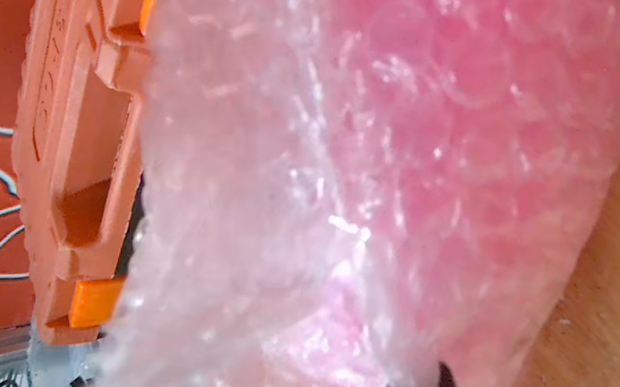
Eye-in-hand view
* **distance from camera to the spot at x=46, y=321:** 38 cm
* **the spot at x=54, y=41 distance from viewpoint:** 38 cm
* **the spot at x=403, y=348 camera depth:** 10 cm
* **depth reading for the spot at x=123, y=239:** 35 cm
